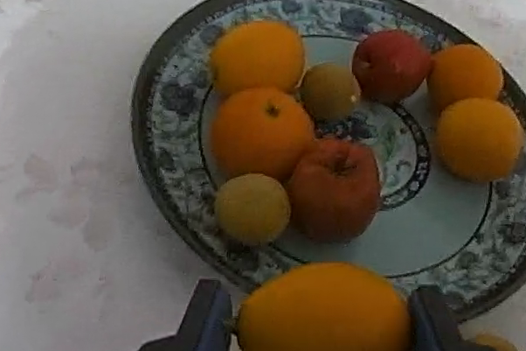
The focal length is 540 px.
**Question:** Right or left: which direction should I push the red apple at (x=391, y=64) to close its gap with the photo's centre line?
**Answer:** left

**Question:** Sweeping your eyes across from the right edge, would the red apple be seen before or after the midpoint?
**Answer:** before

